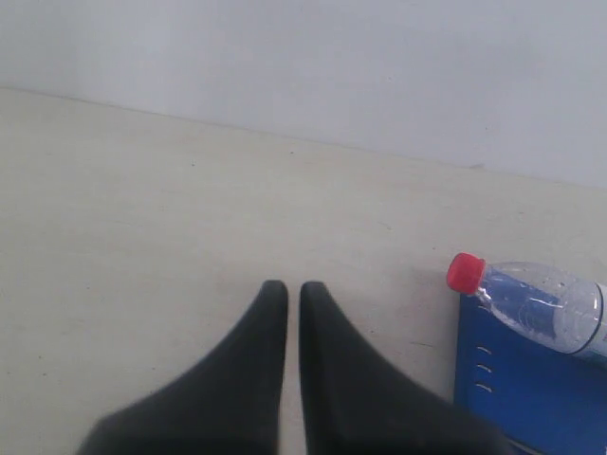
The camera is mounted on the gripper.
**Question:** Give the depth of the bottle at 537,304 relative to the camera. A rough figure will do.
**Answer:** The camera is 36 cm from the bottle at 537,304.

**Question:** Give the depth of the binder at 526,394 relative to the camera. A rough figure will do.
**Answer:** The camera is 36 cm from the binder at 526,394.

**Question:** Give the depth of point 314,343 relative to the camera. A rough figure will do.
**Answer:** The camera is 8 cm from point 314,343.

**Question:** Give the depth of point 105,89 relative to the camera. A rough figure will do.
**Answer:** The camera is 66 cm from point 105,89.

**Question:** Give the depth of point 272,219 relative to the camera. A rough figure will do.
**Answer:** The camera is 51 cm from point 272,219.

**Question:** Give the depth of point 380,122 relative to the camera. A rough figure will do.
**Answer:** The camera is 70 cm from point 380,122.

